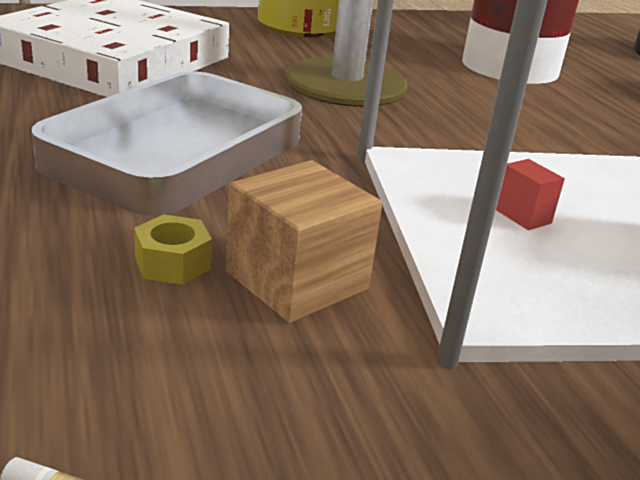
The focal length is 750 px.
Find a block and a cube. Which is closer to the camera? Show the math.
Block: at (529, 194), depth ≈ 39.9 cm
Cube: at (301, 238), depth ≈ 30.8 cm
Compare the depths: 30.8 < 39.9
Closer to the camera: cube
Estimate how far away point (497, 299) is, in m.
0.34
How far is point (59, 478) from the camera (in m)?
0.23
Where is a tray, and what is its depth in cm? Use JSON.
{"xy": [166, 140], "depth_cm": 47.4}
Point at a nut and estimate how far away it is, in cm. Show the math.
Location: (172, 257)
Edge pixels: (135, 250), (210, 250)
Span in the image = 210 - 135 = 75 px
Real span ≈ 3.4 cm
Distance = focal length * real span / span in the image = 750 * 3.4 / 75 = 34.0 cm
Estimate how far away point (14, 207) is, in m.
0.39
